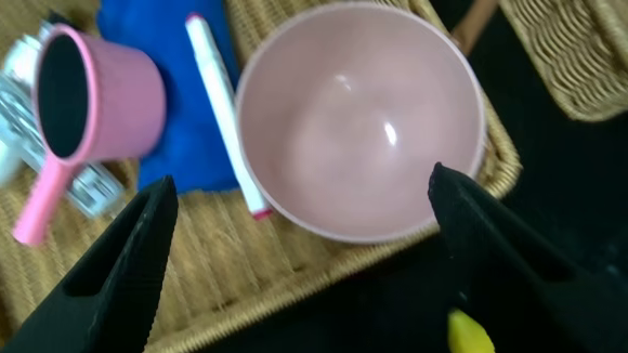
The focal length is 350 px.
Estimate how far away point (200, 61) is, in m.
0.245
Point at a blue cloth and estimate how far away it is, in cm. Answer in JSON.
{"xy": [141, 23], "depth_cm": 26.2}
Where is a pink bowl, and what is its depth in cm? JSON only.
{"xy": [360, 103], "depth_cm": 26.3}
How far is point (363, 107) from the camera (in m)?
0.263
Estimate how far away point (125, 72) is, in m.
0.222
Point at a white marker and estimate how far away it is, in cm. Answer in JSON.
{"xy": [208, 57], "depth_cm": 24.4}
